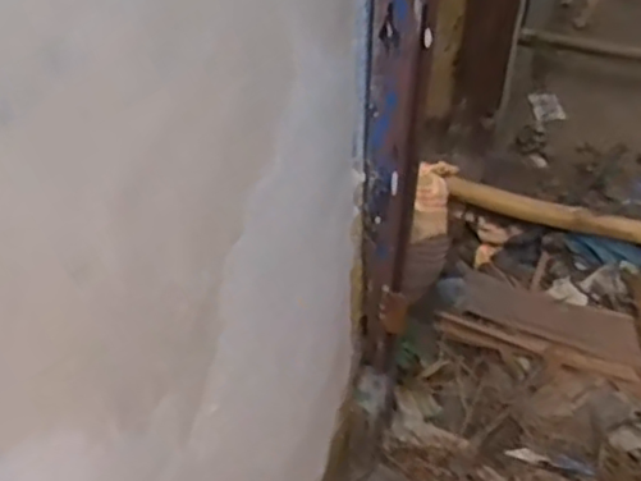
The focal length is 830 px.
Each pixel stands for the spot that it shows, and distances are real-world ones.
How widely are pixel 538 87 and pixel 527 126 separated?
7.23 inches

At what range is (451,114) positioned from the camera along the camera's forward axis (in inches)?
84.35

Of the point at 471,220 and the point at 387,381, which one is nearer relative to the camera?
the point at 387,381

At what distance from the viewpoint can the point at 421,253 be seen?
1769mm

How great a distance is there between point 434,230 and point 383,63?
902mm

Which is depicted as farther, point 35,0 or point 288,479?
point 288,479

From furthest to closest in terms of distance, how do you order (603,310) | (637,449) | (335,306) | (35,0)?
(603,310) > (637,449) > (335,306) > (35,0)

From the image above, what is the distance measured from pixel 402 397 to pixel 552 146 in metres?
0.942

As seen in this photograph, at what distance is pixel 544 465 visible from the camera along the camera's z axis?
63.05 inches

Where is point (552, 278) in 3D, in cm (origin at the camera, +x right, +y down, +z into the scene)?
(57.3, 9.3, 206.5)

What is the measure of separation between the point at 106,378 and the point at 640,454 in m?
1.378

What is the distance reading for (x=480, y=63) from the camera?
6.784 ft

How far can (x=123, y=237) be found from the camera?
521mm

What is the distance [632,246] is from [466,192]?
1.387 ft

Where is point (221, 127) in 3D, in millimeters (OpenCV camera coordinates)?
(-71, -82, 602)

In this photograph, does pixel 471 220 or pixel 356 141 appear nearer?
pixel 356 141

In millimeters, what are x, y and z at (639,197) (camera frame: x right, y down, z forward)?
(867, -117, 2275)

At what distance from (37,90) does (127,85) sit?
0.081 metres

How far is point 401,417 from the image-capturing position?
1691 mm

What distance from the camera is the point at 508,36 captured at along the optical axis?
2.019 metres

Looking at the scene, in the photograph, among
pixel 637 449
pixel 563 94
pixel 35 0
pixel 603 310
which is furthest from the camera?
pixel 563 94

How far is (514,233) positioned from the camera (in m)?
2.088

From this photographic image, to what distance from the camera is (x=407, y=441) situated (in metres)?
1.591
